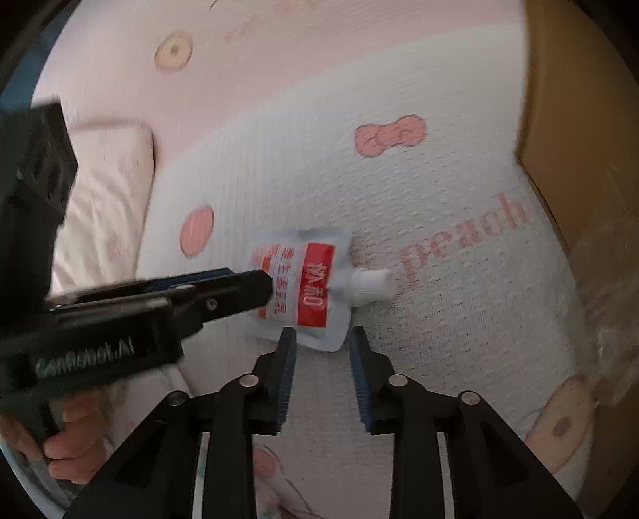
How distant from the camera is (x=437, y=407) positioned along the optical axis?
6.6cm

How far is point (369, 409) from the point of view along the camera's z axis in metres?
0.07

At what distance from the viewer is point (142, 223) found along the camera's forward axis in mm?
288

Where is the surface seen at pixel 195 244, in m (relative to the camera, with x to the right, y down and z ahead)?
(-0.121, -0.025, 0.218)

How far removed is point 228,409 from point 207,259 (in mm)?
168

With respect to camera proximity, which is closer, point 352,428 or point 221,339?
point 352,428

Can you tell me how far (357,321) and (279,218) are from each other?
96 millimetres

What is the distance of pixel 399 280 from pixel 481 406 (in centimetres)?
8.2

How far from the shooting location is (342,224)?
155mm

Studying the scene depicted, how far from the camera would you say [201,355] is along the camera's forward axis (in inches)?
7.31

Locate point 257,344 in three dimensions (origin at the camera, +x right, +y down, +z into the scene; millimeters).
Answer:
(-42, 51, 160)

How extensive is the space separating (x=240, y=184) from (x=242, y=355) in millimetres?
153

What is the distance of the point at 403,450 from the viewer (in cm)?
4.8

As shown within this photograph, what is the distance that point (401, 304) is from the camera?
0.413 ft

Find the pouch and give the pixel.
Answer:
[307,288]

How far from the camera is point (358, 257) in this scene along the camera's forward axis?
5.64 inches

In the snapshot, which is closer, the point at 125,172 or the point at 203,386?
the point at 203,386

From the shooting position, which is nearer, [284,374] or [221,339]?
[284,374]

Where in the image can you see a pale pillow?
(107, 191)
